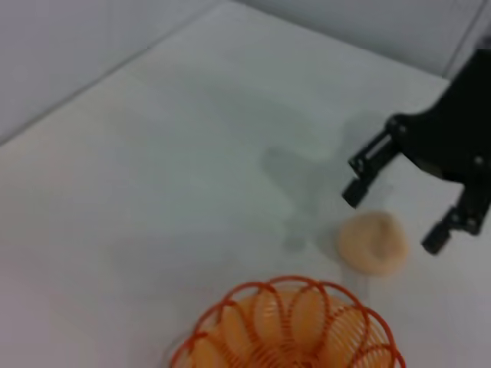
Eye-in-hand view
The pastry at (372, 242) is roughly 6.5 centimetres across.
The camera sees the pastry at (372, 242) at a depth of 41.5 centimetres.
